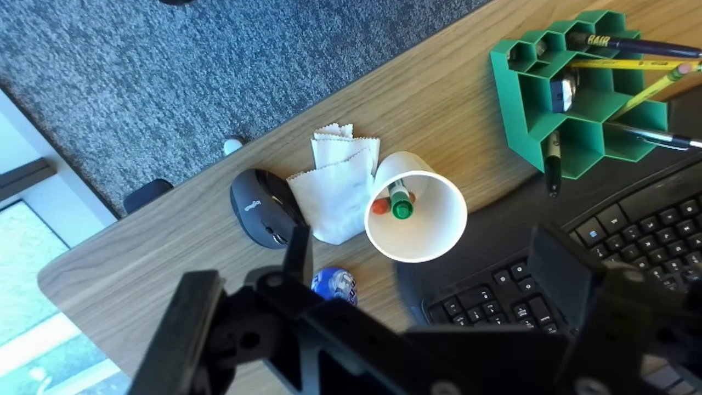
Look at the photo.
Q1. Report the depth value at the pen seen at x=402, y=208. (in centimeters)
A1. 33.3cm

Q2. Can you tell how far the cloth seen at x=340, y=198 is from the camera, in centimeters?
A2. 44.9cm

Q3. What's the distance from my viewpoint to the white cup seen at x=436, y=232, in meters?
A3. 0.384m

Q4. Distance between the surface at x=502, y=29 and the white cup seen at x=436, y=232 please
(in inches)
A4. 8.1in

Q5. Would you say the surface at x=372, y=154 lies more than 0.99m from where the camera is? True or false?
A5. false

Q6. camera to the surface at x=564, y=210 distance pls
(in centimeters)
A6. 43.1cm

